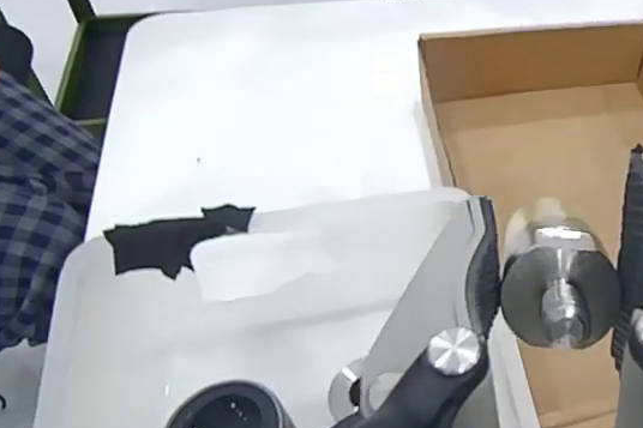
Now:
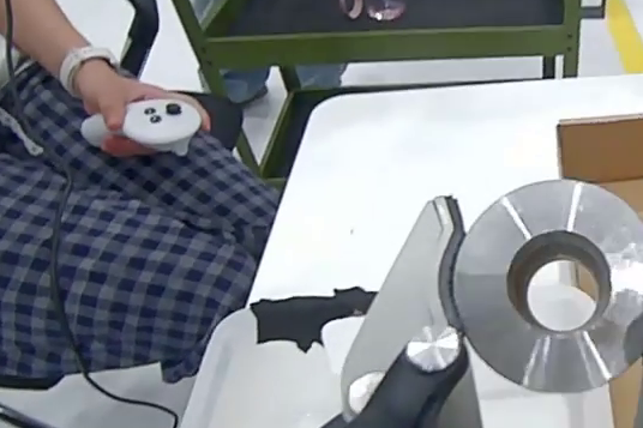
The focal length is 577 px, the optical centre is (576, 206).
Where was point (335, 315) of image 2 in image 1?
[205, 236]
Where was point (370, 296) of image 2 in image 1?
[243, 212]
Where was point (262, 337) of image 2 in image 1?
[120, 268]
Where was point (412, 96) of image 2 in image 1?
[245, 16]
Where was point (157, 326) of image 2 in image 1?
out of view
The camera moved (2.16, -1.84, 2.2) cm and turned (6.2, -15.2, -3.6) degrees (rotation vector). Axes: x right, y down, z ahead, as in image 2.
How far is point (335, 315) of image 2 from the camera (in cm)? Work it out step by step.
Match in image 1: (205, 236)
Lens distortion: small
Without the rotation = (205, 236) rotated by (-6.2, 15.2, 3.6) degrees = (389, 276)
Shift in x = 389 - 335 = 54 px
Pixels from centre = 389 - 576 = -187 px
Depth = (focal length × move right - pixels from centre × move ahead) / shift = (577 × 2.16 - (-187) × 2.2) / 54 = (1246.32 - (-411.4)) / 54 = 1657.72 / 54 = 30.7 cm
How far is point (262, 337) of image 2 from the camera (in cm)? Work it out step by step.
Match in image 1: (120, 268)
Lens distortion: too large to triangulate
Depth ≈ 30.6 cm
